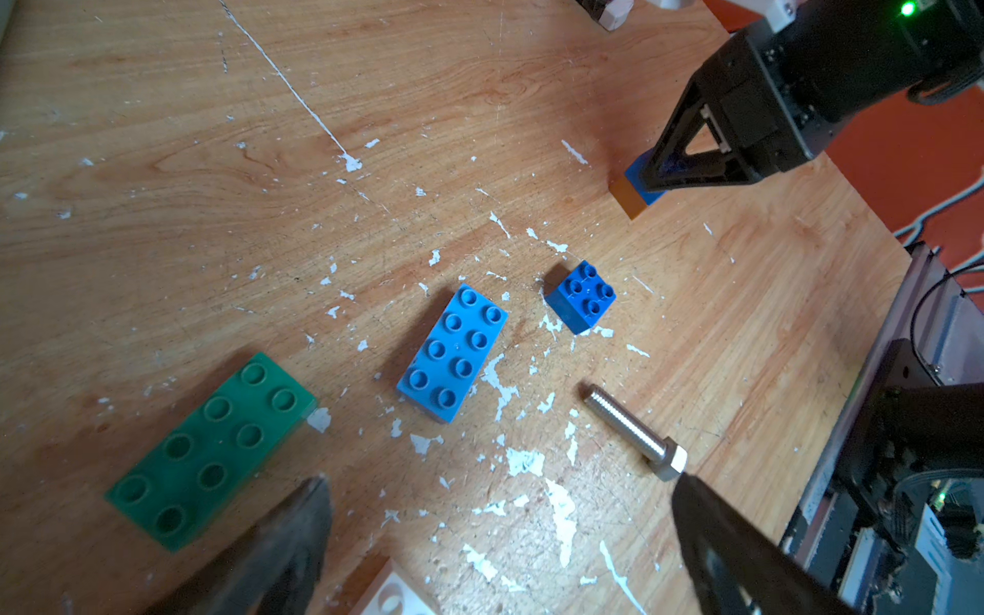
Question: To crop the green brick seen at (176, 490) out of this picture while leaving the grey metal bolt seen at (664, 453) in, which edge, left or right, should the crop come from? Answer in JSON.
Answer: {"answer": "left"}

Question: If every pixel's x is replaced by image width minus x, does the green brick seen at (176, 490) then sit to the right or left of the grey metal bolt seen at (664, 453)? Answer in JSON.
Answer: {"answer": "right"}

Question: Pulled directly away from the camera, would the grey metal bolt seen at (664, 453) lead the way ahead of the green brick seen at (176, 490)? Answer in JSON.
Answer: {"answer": "yes"}

